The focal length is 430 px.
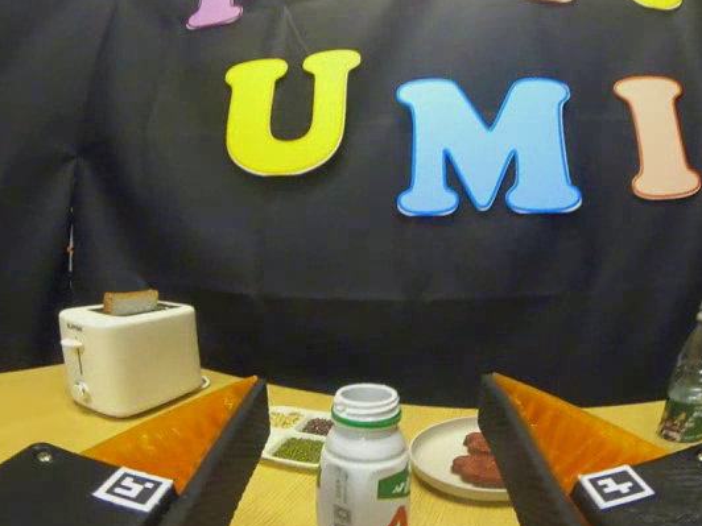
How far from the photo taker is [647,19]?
2.123ft

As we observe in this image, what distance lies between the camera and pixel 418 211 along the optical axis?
2.586 feet

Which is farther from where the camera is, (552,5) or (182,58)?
(182,58)

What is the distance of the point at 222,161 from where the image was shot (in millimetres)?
894

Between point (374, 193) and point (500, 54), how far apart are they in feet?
1.386

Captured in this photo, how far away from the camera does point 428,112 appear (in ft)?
2.567

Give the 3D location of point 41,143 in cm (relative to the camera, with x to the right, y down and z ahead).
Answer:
(-84.1, -33.2, 90.1)

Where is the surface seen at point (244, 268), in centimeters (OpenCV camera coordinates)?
(-21.9, 1.6, 87.5)

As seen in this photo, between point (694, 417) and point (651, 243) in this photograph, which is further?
point (651, 243)

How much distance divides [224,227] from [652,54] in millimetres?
1027

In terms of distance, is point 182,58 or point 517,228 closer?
point 517,228

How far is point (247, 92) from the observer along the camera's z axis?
886mm

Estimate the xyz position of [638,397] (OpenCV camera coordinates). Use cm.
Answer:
(56.1, 33.2, 69.2)

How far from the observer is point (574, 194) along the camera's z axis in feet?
2.346

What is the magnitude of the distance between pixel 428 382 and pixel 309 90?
72.3 centimetres

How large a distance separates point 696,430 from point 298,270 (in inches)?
28.59

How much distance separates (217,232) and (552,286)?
682 millimetres

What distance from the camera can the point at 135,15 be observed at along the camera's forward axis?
100.2cm

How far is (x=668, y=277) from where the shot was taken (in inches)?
26.43

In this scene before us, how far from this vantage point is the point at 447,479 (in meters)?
0.357

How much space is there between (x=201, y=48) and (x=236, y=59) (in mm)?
137

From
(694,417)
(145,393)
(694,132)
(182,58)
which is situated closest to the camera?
(694,417)

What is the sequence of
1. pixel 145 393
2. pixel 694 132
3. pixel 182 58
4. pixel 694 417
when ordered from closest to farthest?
1. pixel 694 417
2. pixel 145 393
3. pixel 694 132
4. pixel 182 58
